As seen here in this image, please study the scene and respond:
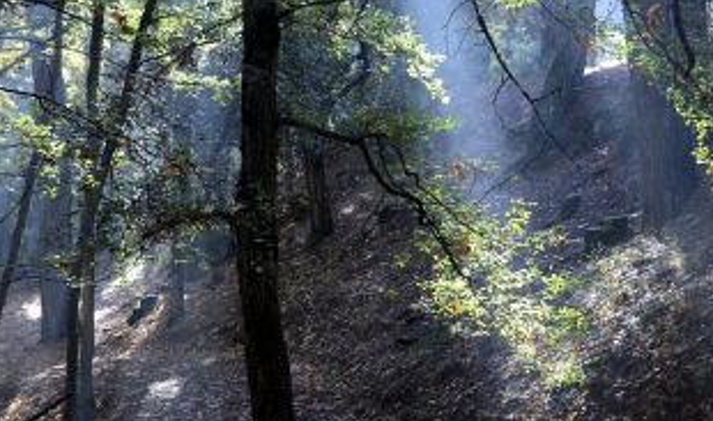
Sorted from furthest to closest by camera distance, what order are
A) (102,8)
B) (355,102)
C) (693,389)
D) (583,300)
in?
(355,102)
(583,300)
(693,389)
(102,8)

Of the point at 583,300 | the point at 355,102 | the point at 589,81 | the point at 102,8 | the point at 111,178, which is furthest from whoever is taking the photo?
the point at 589,81

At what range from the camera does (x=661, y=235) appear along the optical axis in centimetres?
1511

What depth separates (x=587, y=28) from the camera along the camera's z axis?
32.7 feet

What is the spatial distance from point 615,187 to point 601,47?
939 centimetres

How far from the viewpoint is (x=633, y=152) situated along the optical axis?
19642 mm

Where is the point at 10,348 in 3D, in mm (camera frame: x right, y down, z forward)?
(-8778, 3494, 29954)

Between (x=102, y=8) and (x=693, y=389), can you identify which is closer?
(x=102, y=8)

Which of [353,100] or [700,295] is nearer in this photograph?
[700,295]

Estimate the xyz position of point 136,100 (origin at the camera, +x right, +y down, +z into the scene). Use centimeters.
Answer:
(-170, -85, 909)

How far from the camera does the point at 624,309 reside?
13.7 metres

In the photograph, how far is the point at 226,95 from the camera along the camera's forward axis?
1368 centimetres

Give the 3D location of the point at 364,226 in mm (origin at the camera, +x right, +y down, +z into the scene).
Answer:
(153, 315, 23954)

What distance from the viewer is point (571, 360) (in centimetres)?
1278

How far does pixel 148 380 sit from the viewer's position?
21.2 m

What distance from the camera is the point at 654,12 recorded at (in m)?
5.75

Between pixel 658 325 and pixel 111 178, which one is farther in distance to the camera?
pixel 658 325

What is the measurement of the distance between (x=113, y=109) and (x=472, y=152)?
22792 mm

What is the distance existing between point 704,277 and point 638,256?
2.01 m

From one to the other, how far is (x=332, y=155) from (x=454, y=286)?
14.7m

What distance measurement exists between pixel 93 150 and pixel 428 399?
8.46m

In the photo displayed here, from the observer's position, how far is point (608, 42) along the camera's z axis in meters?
10.0

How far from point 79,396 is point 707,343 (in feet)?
30.4
